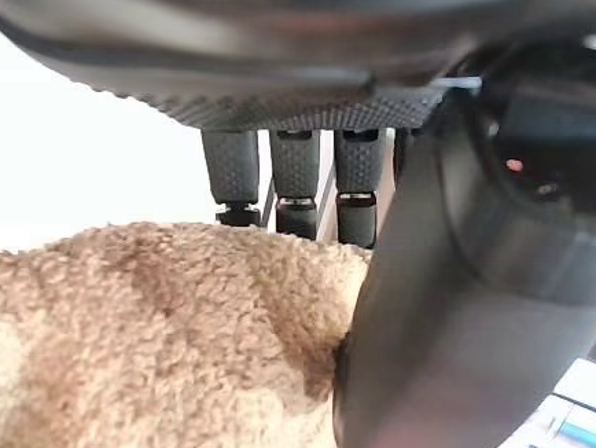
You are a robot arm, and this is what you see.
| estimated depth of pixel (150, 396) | 9.6 cm |
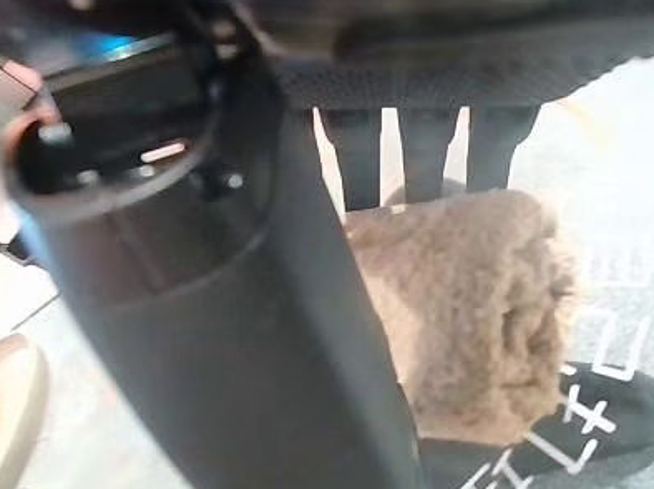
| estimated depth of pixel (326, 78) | 6.2 cm |
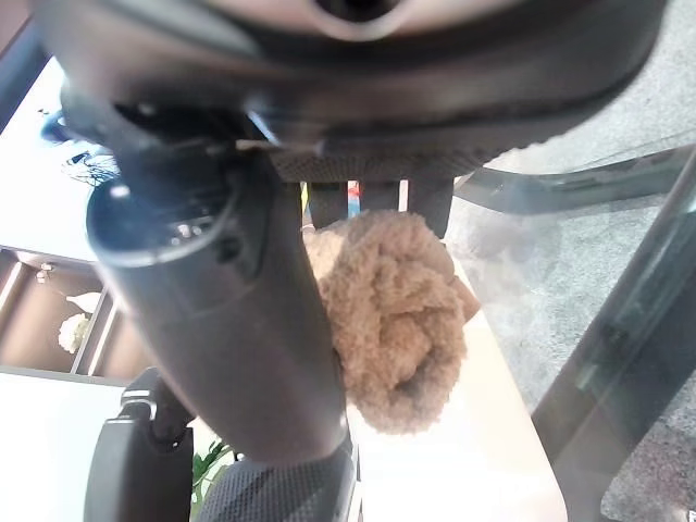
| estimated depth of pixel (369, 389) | 8.3 cm |
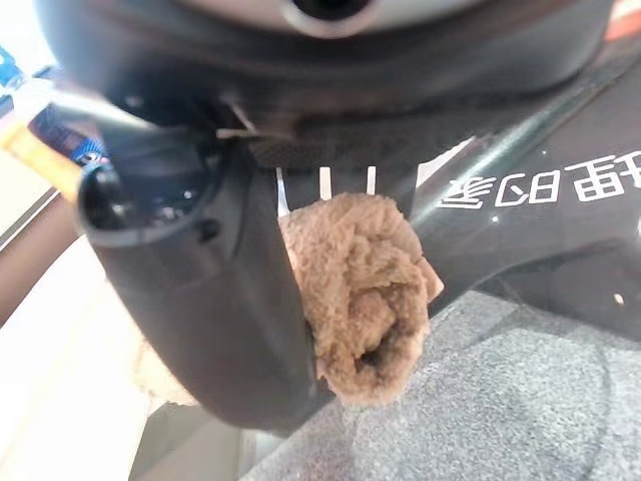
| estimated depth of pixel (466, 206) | 15.9 cm |
